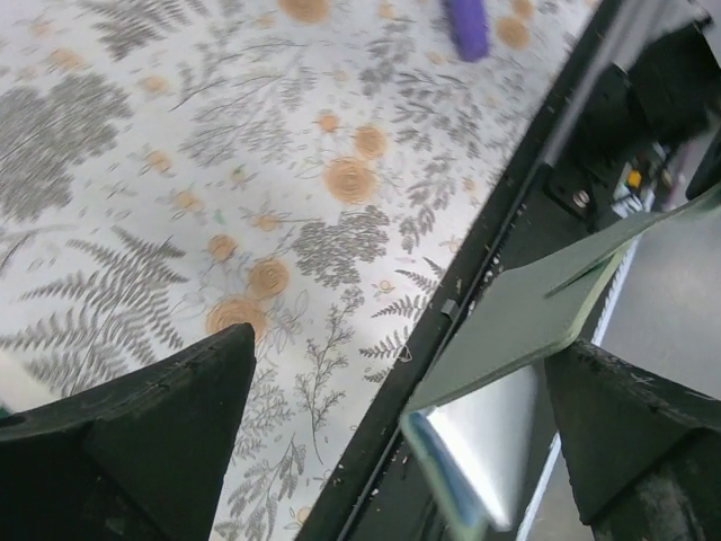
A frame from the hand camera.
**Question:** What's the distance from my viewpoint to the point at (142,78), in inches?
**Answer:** Approximately 14.8 in.

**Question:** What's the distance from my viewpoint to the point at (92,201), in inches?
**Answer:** Approximately 13.6 in.

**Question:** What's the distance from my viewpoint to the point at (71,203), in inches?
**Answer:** Approximately 13.4 in.

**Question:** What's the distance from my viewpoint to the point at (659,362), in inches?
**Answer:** Approximately 17.4 in.

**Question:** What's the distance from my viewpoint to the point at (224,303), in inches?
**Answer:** Approximately 13.8 in.

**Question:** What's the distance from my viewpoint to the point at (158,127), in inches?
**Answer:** Approximately 14.6 in.

